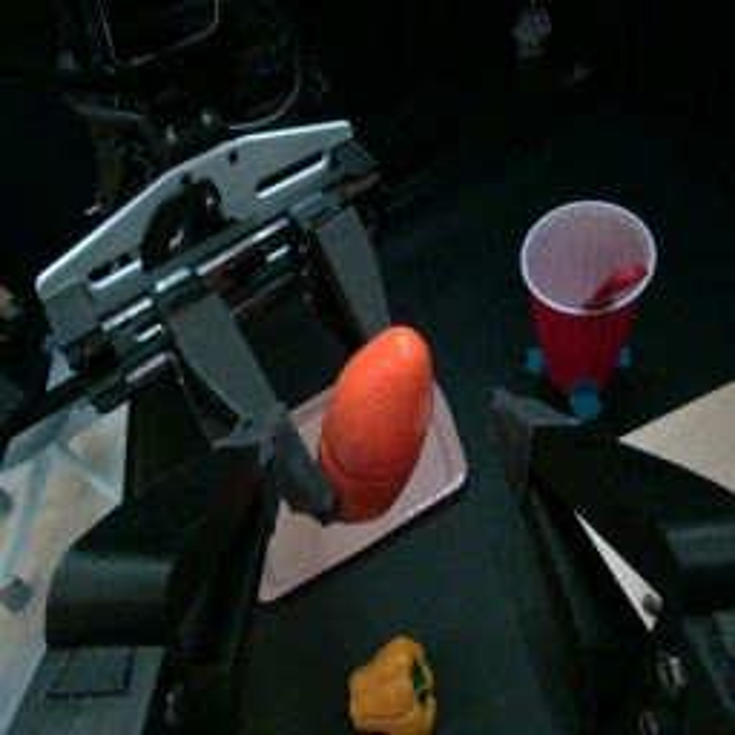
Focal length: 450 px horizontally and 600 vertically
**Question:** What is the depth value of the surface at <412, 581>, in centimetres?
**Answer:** Around 37.2 centimetres.

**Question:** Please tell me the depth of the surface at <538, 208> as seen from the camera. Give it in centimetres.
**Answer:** Around 56.5 centimetres.

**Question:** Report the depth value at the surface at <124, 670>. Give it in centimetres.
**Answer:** Around 6.8 centimetres.

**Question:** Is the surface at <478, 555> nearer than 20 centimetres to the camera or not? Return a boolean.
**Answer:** False

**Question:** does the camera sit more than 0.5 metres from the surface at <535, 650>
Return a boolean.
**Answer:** False

